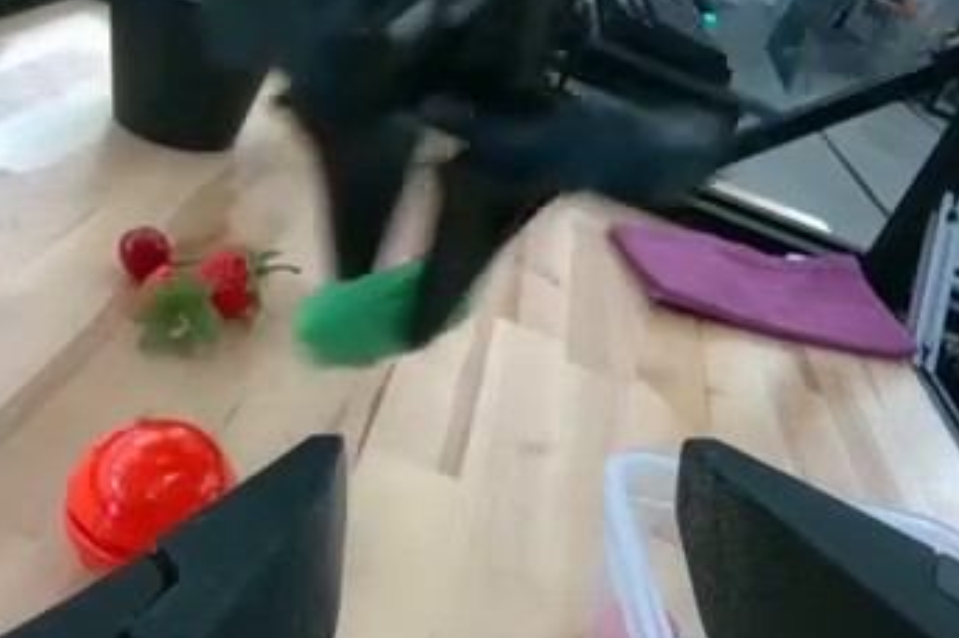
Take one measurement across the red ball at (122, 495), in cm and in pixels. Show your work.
Physical span ≈ 5.2 cm
Endpoints: (68, 535), (206, 435)
Span in the image = √((206 − 68)² + (535 − 435)²) = 170 px
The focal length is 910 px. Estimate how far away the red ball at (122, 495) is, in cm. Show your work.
Depth = focal length × physical span / span in the image = 910 × 5.2 / 170 = 27.8 cm
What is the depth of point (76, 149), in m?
0.526
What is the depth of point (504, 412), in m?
0.448
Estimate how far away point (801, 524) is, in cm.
8.0
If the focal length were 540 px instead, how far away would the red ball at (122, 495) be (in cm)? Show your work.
Depth = focal length × physical span / span in the image = 540 × 5.2 / 170 = 16.5 cm
